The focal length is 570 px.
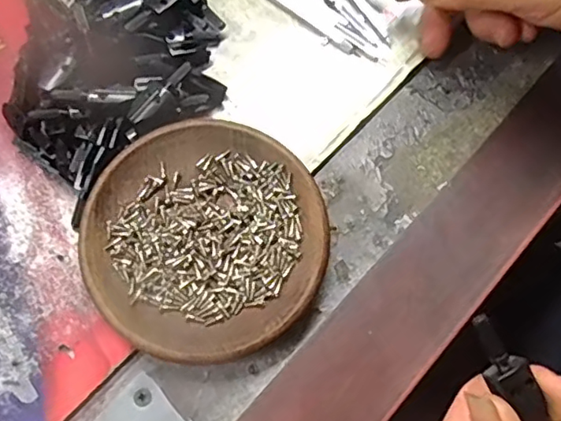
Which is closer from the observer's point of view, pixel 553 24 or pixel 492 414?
pixel 492 414

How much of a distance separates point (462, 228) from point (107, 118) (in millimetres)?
188

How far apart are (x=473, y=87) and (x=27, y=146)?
0.240m

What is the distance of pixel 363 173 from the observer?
11.81 inches

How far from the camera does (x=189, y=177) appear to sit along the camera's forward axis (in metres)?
0.287

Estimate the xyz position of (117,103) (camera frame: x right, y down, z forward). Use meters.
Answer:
(-0.081, -0.053, 0.282)

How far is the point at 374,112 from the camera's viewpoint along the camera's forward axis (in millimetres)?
309

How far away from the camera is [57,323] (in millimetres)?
268

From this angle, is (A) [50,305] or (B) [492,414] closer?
(B) [492,414]

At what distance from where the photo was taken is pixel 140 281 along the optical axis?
267 mm

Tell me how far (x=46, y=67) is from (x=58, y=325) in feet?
0.428

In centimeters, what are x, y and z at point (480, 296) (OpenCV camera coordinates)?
(9.7, 4.2, 28.1)

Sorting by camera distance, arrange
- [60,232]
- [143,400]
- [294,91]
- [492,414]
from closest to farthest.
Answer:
[492,414]
[143,400]
[60,232]
[294,91]

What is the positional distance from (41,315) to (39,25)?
15.3 cm

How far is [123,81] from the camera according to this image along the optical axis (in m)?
0.294

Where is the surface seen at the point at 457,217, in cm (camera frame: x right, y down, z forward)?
(9.0, 0.4, 29.3)

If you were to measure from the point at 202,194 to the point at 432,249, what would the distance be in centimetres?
11.9

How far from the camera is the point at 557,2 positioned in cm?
25.0

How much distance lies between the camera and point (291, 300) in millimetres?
265

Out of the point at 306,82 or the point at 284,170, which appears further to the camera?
the point at 306,82

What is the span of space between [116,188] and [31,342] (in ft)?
0.273

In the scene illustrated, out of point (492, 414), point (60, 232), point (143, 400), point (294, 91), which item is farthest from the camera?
point (294, 91)

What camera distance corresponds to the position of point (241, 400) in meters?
0.264
